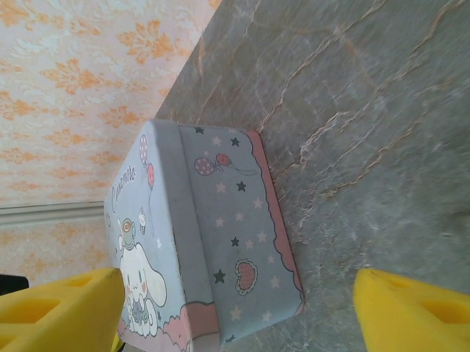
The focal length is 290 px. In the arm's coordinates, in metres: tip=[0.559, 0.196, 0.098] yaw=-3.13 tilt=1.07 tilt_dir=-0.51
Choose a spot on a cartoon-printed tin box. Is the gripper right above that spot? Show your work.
Cartoon-printed tin box: pixel (200, 247)
Spot straight below the gripper: (373, 248)
Offset right in the image ~ -0.053 m
Offset up in the image ~ -0.001 m
Image right, in the arm's axes = (cos(yaw), sin(yaw)) = (cos(-3.13), sin(-3.13)) = (-1.000, -0.012)
Image up, in the arm's axes = (-sin(yaw), cos(yaw)) = (0.012, -1.000)
Move = offset right * image right + offset up * image up = -0.053 * (-1.000, -0.012) + (-0.001) * (0.012, -1.000) = (0.053, 0.002) m
Goal = tip + move = (0.559, 0.196) + (0.053, 0.002) = (0.612, 0.198) m
Length of the move = sqrt(0.053**2 + 0.002**2) = 0.053 m
Lined up (within 0.02 m)? 0.053 >= 0.02, so no
